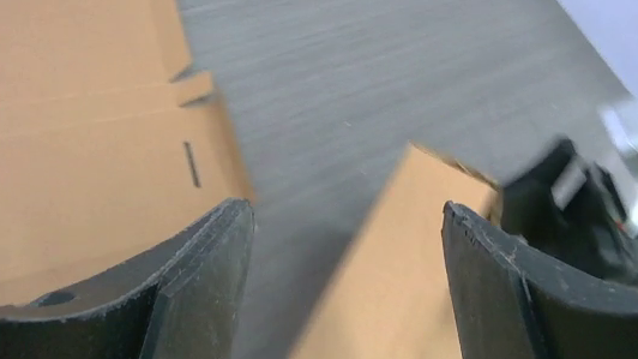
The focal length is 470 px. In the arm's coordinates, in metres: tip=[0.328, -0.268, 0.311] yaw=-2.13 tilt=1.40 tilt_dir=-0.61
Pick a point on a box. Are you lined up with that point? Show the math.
Box: pixel (104, 151)
Where the gripper would land if it went straight down: (257, 340)
Gap right in the picture ≈ -0.151 m
Gap up in the picture ≈ 0.152 m
Picture right, in the arm's axes = (cos(yaw), sin(yaw)) = (cos(-2.13), sin(-2.13)) = (-0.531, -0.848)
Picture up, in the arm's axes = (-sin(yaw), cos(yaw)) = (0.848, -0.531)
Move = gap right * picture right + gap up * picture up = -0.151 * (-0.531, -0.848) + 0.152 * (0.848, -0.531) = (0.209, 0.047) m
Goal = tip + move = (0.328, -0.268) + (0.209, 0.047) = (0.537, -0.221) m
Distance to move = sqrt(0.209^2 + 0.047^2) = 0.214 m
Lined up (within 0.02 m)? 0.214 >= 0.02, so no
